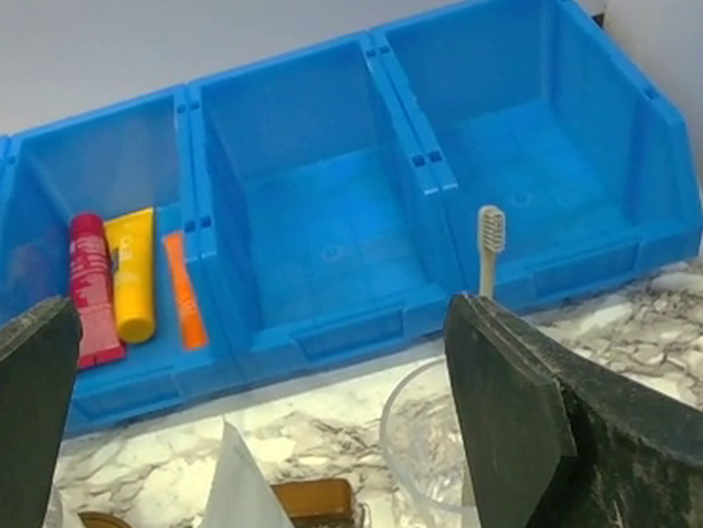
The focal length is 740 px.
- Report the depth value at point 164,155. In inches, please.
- About 24.2 in.
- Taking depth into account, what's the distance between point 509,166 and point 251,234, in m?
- Roughly 0.217 m in a straight line.
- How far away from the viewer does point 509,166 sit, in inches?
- Point 509,166 sits about 23.9 in away.
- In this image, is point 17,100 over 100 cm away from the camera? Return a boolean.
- False
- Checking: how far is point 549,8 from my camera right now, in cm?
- 57.9 cm, roughly.
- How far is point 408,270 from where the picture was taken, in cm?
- Looks like 55.5 cm.
